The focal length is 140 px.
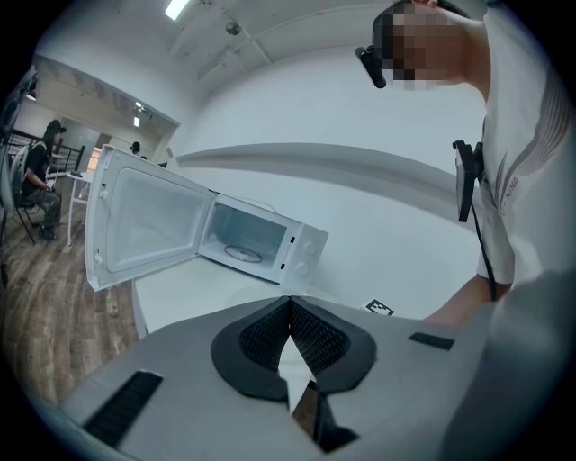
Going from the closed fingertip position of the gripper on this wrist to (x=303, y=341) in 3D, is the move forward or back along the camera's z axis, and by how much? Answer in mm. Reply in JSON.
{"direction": "back", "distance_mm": 27}

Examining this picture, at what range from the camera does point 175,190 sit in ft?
0.860

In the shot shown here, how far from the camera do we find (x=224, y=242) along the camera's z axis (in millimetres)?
638

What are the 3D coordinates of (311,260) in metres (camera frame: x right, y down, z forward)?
(0.077, 0.103, 0.457)

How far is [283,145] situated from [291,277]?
2.704 ft

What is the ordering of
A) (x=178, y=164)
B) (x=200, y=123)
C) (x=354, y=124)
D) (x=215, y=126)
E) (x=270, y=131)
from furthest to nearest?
(x=178, y=164) → (x=200, y=123) → (x=215, y=126) → (x=270, y=131) → (x=354, y=124)

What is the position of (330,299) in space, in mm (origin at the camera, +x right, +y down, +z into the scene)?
(183, 306, 555)

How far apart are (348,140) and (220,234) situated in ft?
2.688

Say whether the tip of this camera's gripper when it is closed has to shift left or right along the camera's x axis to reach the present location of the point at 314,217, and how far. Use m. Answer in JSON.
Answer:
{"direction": "right", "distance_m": 0.144}

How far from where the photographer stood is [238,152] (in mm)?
1165

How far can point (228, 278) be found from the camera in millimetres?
414

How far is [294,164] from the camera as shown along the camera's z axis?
92.5cm

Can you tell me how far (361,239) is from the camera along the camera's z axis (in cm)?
67.9

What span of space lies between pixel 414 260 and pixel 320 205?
601 mm

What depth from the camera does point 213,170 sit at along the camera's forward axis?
1.430 m

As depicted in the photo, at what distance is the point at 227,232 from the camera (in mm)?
688

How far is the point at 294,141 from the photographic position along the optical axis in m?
0.750

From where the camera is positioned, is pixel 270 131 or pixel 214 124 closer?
pixel 270 131

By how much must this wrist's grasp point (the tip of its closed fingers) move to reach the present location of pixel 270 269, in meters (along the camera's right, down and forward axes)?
(-0.080, 0.094, 0.391)

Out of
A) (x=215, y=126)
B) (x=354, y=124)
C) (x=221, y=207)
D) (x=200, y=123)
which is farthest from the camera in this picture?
(x=200, y=123)

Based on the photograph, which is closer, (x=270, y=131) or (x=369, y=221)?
(x=369, y=221)

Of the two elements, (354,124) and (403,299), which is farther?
(354,124)

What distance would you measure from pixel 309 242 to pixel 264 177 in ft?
2.599

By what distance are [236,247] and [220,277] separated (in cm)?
26.1

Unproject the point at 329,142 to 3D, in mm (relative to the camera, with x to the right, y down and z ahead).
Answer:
(219, -479, 648)

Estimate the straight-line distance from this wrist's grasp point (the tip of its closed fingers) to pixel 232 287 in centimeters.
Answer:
34.1

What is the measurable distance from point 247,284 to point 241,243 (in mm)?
330
